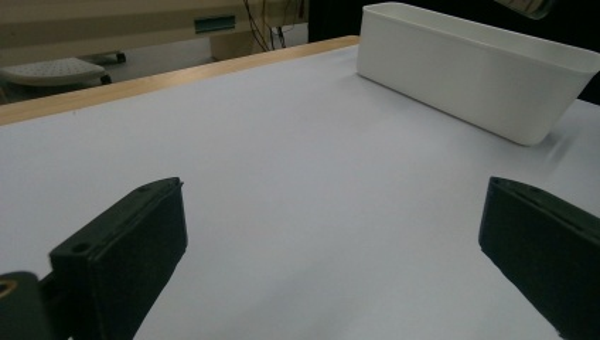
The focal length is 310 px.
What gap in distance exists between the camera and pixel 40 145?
28.8 centimetres

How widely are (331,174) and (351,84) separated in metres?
0.214

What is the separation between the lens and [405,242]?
23.2 centimetres

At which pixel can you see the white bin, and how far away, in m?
(473, 70), 0.352 m

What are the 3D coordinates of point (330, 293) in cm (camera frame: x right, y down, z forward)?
(1.9, 7.9, 19.5)

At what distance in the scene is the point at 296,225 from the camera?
237 mm

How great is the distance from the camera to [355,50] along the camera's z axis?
0.574 m

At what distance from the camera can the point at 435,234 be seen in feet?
0.790

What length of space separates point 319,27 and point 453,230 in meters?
1.455

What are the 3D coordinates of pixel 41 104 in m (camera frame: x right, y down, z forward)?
(-0.323, -0.083, 0.380)

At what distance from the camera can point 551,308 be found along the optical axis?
7.1 centimetres

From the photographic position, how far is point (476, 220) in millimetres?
256

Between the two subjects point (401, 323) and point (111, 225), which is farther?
point (401, 323)

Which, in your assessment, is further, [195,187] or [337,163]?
[337,163]

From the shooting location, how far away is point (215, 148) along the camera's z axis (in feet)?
1.004

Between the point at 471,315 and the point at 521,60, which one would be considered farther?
the point at 521,60

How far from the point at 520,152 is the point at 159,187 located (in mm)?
386

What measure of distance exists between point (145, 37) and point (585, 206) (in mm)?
1504
